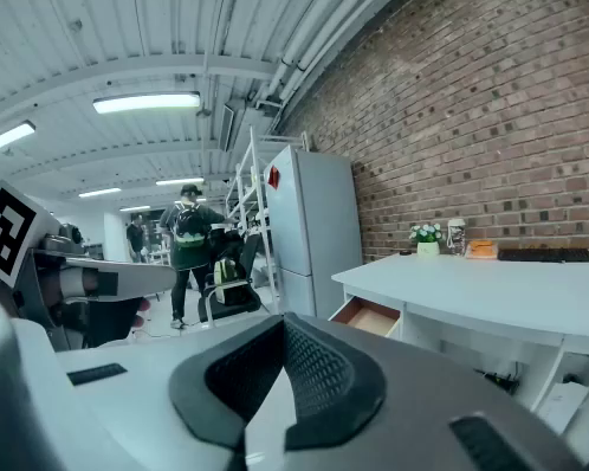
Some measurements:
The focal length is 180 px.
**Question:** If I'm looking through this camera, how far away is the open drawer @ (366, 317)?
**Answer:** 80 centimeters

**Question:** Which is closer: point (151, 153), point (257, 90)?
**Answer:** point (257, 90)

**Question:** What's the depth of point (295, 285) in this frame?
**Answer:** 126 centimeters

